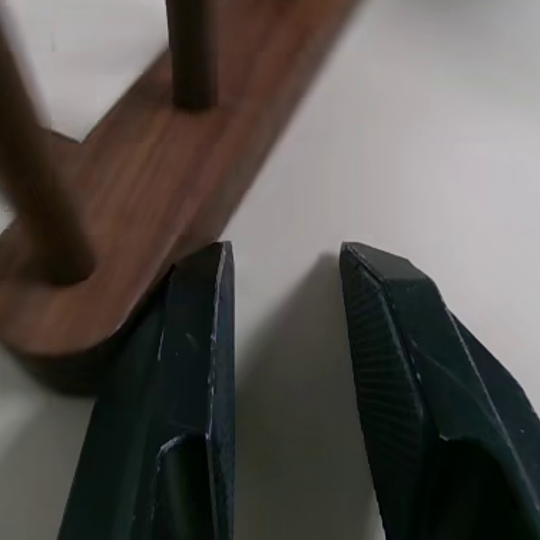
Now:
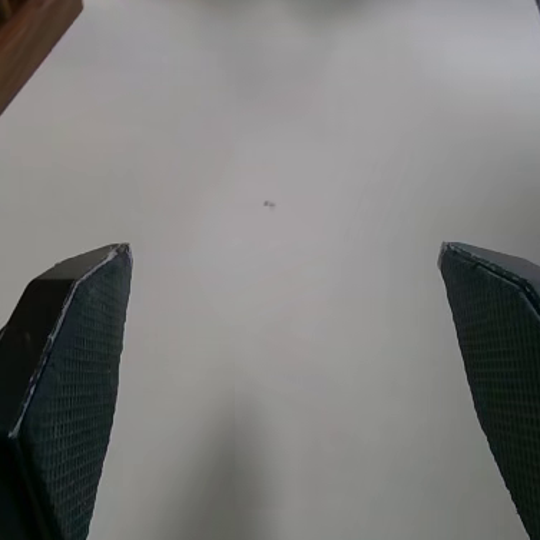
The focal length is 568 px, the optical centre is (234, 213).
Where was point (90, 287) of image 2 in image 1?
on the gripper
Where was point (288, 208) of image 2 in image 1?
out of view
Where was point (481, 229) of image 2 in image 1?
out of view
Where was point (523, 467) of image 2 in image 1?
on the gripper
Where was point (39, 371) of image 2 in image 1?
on the gripper
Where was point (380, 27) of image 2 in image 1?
out of view
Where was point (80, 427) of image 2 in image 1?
on the gripper
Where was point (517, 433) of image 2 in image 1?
on the gripper
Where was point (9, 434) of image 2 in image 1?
on the gripper
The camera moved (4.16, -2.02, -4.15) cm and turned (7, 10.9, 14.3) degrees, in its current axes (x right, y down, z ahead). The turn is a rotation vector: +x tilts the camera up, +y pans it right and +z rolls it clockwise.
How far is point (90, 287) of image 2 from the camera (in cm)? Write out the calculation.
In image 1: it moves with the camera, so can't triangulate
Estimated depth ~ 8.3 cm
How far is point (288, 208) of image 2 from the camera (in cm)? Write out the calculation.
In image 1: out of view, so can't triangulate
Estimated depth ~ 18.6 cm
